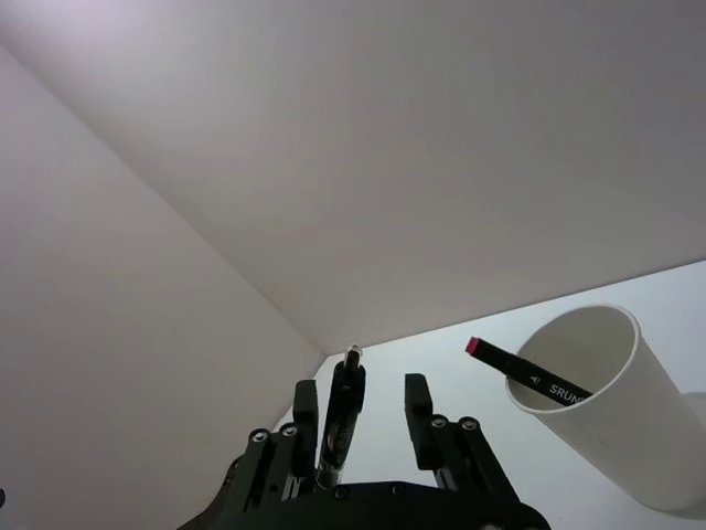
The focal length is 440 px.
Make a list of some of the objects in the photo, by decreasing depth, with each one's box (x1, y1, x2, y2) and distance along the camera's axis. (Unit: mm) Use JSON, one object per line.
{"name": "black marker", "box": [467, 337, 592, 406], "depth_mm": 280}
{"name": "white cup", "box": [506, 306, 706, 510], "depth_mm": 237}
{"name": "black pen", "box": [317, 346, 366, 489], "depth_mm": 149}

